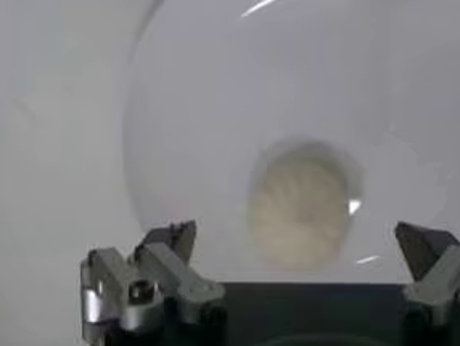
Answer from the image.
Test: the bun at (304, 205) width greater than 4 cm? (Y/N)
Y

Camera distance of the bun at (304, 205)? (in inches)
~15 in

